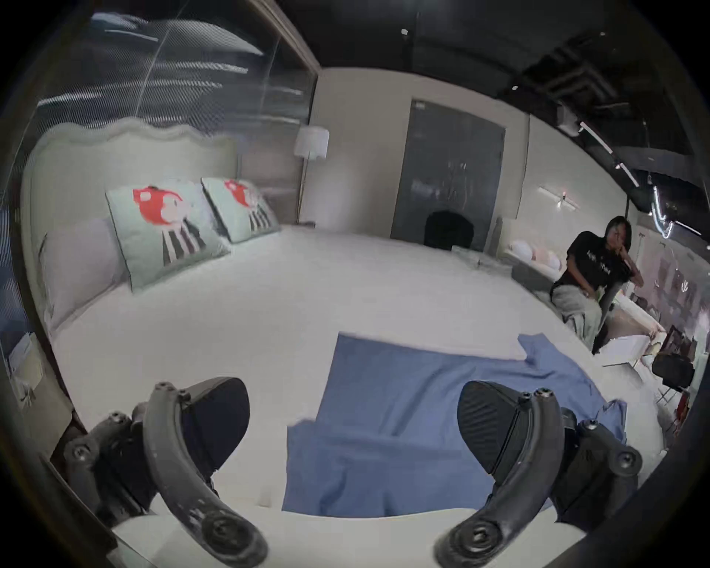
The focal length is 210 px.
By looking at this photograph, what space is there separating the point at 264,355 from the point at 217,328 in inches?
5.16

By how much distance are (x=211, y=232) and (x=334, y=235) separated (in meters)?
0.713

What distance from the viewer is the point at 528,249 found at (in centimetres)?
214.7

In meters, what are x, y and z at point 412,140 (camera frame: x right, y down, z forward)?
(0.775, -1.957, 2.367)

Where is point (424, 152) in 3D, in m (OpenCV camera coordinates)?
(0.944, -1.801, 2.413)

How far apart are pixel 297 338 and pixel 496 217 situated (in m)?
3.290

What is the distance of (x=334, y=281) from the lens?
63.9 cm

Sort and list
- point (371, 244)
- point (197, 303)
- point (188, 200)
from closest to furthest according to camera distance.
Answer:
point (197, 303), point (188, 200), point (371, 244)

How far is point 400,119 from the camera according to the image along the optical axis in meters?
2.260

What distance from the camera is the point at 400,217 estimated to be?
9.267 ft

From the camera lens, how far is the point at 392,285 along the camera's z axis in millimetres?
667

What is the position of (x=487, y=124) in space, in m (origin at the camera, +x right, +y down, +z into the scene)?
(1.916, -2.310, 2.051)

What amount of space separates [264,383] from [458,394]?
0.310m

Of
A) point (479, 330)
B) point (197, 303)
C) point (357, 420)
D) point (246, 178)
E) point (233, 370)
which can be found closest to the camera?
point (357, 420)

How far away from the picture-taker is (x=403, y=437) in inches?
8.62

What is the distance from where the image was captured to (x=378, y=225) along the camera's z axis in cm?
287.7

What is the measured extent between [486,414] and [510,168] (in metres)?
3.598

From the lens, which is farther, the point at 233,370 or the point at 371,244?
the point at 371,244

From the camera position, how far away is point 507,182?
234.6 centimetres

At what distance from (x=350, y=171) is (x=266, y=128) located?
4.354 ft

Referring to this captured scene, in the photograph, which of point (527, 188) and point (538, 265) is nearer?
point (538, 265)

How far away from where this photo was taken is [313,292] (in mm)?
555
